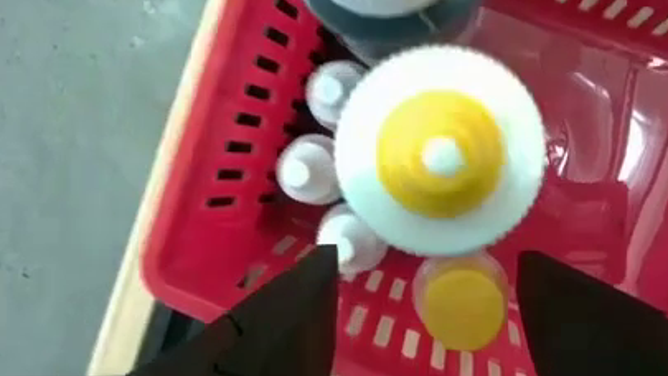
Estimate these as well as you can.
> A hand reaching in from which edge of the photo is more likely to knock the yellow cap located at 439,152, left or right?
right
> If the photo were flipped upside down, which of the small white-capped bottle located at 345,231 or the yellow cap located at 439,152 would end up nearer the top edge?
the small white-capped bottle
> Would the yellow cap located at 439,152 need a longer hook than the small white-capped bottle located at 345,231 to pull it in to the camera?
no
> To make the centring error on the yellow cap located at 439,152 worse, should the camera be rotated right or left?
left
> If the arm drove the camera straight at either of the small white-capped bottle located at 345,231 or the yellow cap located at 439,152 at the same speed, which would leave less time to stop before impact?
the yellow cap
